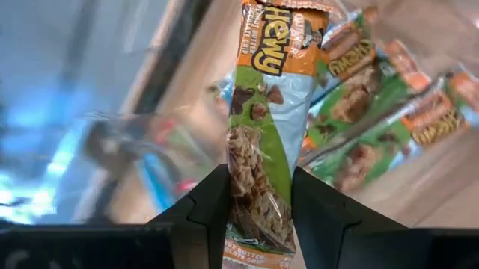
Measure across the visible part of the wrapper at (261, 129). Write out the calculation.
Actual size ~ 3.0 cm
Edges: (229, 124), (303, 136)
Size in pixels = sqrt((303 - 229)**2 + (136 - 124)**2) = 75 px
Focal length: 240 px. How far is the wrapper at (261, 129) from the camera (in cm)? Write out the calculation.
Distance from the camera = focal length * actual size / size in pixels = 240 * 3.0 / 75 = 9.6 cm
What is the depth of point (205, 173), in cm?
28.3
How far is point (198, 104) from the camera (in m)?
0.268
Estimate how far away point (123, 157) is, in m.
0.328
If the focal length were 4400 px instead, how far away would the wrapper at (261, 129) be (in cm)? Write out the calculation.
Distance from the camera = focal length * actual size / size in pixels = 4400 * 3.0 / 75 = 176.0 cm
